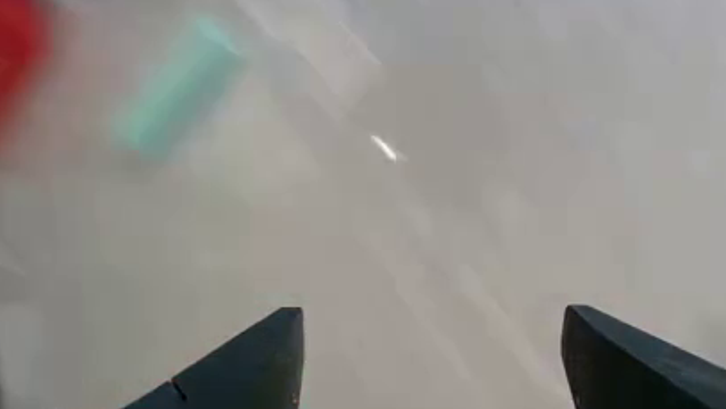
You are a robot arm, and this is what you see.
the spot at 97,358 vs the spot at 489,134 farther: spot at 97,358
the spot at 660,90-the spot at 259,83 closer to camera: spot at 660,90
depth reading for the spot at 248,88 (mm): 341
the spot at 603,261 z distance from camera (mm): 200
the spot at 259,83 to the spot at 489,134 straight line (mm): 152
